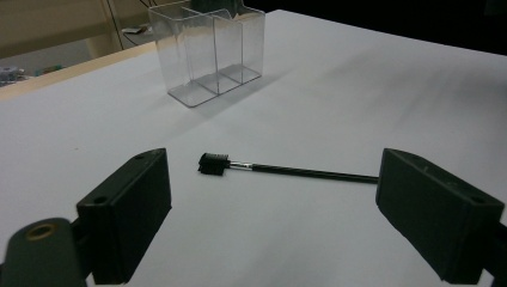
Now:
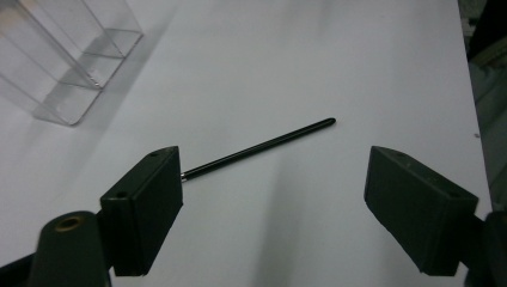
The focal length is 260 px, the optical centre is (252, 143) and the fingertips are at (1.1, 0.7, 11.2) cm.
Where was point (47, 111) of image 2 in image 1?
[177, 92]
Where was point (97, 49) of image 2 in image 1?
[226, 72]
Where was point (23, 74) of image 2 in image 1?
[175, 68]
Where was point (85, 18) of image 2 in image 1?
[237, 49]
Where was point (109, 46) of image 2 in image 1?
[237, 73]
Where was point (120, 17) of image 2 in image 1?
[252, 59]
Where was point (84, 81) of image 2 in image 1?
[210, 85]
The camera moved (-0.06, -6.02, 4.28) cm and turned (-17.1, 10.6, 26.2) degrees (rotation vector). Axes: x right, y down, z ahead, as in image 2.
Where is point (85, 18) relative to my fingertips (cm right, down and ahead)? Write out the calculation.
Same point in image 1: (237, 49)
Lens distortion: small
Without the rotation = (237, 49) rotated by (17.1, -10.6, -26.2) degrees = (112, -24)
Disparity in y = -24 - 18 = -42 px
Pixels from centre = -24 - 143 = -167 px
Depth = (focal length * move down - pixels from centre * move ahead) / disparity = (260 * (-6.02) - (-167) * 4.28) / (-42) = (-1565.2 - (-714.76)) / (-42) = -850.44 / (-42) = 20.2 cm
Right of the camera = (x - centre x) * depth / focal length = (85 - 252) * 20.2 / 260 = -13.0 cm
Down from the camera = (y - centre y) * depth / focal length = (18 - 143) * 20.2 / 260 = -9.7 cm
From the fingertips = (right, down, depth) - fingertips = (-13.0, -9.7, 20.2) - (1.1, 0.7, 11.2) = (-14.1, -10.4, 9.0) cm
Between the fingers? no
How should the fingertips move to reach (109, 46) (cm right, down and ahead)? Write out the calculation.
Same point in image 1: (237, 73)
Lens distortion: small
Without the rotation = (237, 73) rotated by (17.1, -10.6, -26.2) degrees = (129, 6)
Disparity in y = 6 - 46 = -40 px
Pixels from centre = 6 - 143 = -137 px
Depth = (focal length * move down - pixels from centre * move ahead) / disparity = (260 * (-6.02) - (-137) * 4.28) / (-40) = (-1565.2 - (-586.36)) / (-40) = -978.84 / (-40) = 24.5 cm
Right of the camera ~ -13.6 cm
Down from the camera ~ -9.3 cm
From the fingertips = (right, down, depth) - fingertips = (-13.6, -9.3, 24.5) - (1.1, 0.7, 11.2) = (-14.7, -10.0, 13.3) cm
Between the fingers? no
